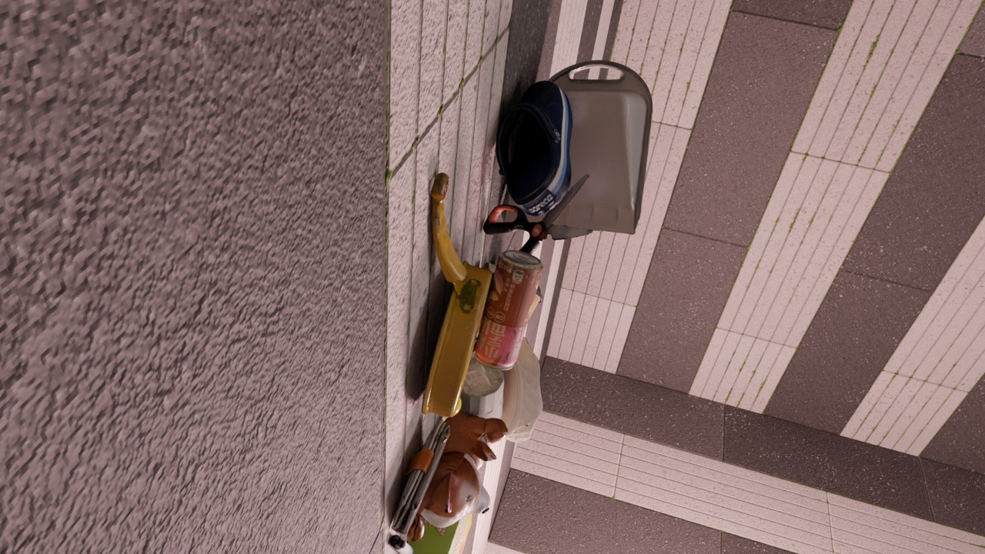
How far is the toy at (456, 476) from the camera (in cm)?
105.0
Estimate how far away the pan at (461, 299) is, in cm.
82.5
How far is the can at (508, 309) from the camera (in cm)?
90.2
